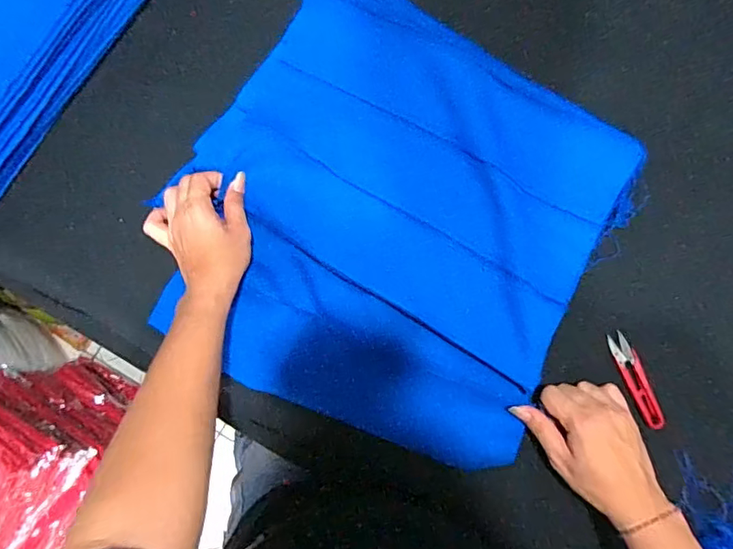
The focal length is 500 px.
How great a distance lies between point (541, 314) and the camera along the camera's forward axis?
1.766ft

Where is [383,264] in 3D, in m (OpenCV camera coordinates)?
(0.019, -0.014, 0.562)

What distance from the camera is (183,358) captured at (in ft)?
1.432

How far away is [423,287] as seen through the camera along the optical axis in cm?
56.1

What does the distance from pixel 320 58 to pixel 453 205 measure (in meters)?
0.227

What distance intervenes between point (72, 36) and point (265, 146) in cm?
25.1

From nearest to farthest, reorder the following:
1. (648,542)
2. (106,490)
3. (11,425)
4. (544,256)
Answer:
(106,490) < (648,542) < (544,256) < (11,425)

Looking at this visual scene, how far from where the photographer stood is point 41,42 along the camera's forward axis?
20.12 inches

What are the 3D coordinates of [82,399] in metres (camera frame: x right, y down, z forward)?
(-0.608, 0.264, 1.080)

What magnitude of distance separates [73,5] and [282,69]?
237 mm

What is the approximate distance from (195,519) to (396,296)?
0.286m

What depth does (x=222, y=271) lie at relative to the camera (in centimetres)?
48.7

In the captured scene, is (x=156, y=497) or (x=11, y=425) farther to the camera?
(x=11, y=425)

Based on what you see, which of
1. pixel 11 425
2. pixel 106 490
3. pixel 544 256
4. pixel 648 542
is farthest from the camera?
pixel 11 425

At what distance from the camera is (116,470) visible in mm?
370

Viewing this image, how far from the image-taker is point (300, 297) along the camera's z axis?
558 mm

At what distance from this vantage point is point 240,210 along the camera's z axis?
0.526 metres

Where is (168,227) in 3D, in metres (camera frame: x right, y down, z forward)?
(-0.210, -0.052, 0.520)

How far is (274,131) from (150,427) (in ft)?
1.036

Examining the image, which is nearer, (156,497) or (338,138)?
(156,497)

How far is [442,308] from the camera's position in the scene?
55.8 centimetres

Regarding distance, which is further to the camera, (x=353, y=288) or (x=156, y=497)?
(x=353, y=288)

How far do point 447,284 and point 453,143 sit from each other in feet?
0.520
